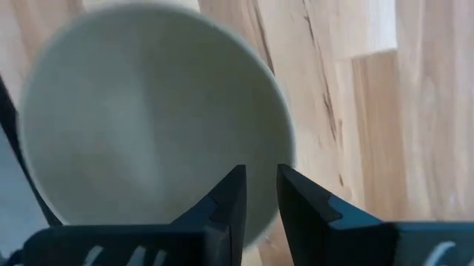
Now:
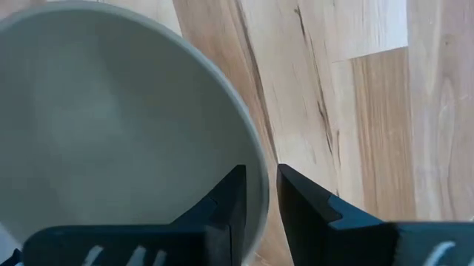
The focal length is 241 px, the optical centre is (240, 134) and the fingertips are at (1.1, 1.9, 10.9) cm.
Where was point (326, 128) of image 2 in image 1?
[331, 118]
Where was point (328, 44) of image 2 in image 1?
[332, 45]
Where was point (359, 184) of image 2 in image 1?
[359, 169]
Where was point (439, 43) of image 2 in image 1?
[421, 46]
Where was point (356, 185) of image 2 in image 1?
[356, 170]
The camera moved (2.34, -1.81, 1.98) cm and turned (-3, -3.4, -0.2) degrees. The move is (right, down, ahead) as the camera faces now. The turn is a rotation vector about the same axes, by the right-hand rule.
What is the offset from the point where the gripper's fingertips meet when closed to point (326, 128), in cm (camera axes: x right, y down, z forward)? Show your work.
In image 1: (331, 118)
Lens distortion: small
Corrected for the turn = (331, 118) rotated by (3, 3.4, 0.2) degrees = (348, 105)
Shift in y = 105 - 128 = -23 px
Pixels from centre = 105 - 134 = -29 px
Depth = (focal length · move down - pixels from centre · move ahead) / shift = (241 · (-1.81) - (-29) · 1.98) / (-23) = (-436.21 - (-57.42)) / (-23) = -378.79 / (-23) = 16.5 cm
Right of the camera = (x - centre x) · depth / focal length = (326 - 240) · 16.5 / 241 = 5.9 cm
Down from the camera = (y - centre y) · depth / focal length = (128 - 134) · 16.5 / 241 = -0.4 cm
From the fingertips = (right, down, depth) - fingertips = (5.9, -0.4, 16.5) - (1.1, 1.9, 10.9) = (4.8, -2.3, 5.6) cm
Between the fingers? no
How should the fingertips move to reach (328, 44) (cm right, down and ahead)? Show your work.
In image 1: (332, 45)
Lens distortion: small
Corrected for the turn = (332, 45) rotated by (3, 3.4, 0.2) degrees = (351, 28)
Shift in x = 351 - 328 = 23 px
Pixels from centre = 351 - 240 = 111 px
Depth = (focal length · move right - pixels from centre · move ahead) / shift = (241 · 2.34 - 111 · 1.98) / 23 = (563.94 - 219.78) / 23 = 344.16 / 23 = 15.0 cm
Right of the camera = (x - centre x) · depth / focal length = (328 - 240) · 15.0 / 241 = 5.5 cm
Down from the camera = (y - centre y) · depth / focal length = (44 - 134) · 15.0 / 241 = -5.6 cm
From the fingertips = (right, down, depth) - fingertips = (5.5, -5.6, 15.0) - (1.1, 1.9, 10.9) = (4.4, -7.5, 4.1) cm
Between the fingers? no
